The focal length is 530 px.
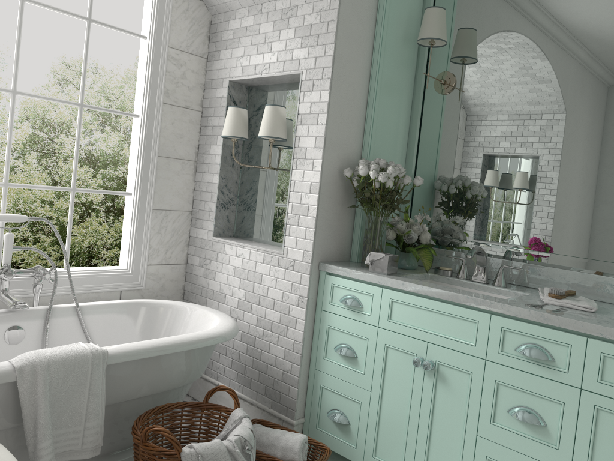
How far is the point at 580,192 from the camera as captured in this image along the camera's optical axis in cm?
286

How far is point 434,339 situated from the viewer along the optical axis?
261 centimetres

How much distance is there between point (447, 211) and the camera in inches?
133

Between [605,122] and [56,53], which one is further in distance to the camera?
[56,53]

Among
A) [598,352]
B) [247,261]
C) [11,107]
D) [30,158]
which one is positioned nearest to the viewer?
[598,352]

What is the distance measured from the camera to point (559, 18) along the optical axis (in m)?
2.97

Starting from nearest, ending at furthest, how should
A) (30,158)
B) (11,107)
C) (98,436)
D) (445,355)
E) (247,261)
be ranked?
(98,436) < (445,355) < (11,107) < (247,261) < (30,158)

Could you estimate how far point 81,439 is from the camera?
7.23ft

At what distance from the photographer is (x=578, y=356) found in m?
2.17

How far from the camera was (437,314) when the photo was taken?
2.61 metres

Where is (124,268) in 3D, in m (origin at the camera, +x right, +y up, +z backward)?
(-1.22, -0.40, -3.55)

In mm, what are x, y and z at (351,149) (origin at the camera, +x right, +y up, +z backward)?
(273, 356, -3248)

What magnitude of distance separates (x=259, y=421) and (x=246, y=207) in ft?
4.74

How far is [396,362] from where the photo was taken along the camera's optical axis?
9.04ft

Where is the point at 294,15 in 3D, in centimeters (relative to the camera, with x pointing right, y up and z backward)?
(-8, 118, -327)

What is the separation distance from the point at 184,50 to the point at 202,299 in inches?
68.9

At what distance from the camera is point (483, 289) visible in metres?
2.95

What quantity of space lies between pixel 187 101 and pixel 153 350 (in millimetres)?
1921

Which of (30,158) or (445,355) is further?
(30,158)

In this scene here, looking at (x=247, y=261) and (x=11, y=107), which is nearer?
(x=11, y=107)

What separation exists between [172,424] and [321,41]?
2.20m

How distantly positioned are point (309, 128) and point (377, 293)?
1036 mm

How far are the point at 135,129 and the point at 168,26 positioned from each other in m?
0.73
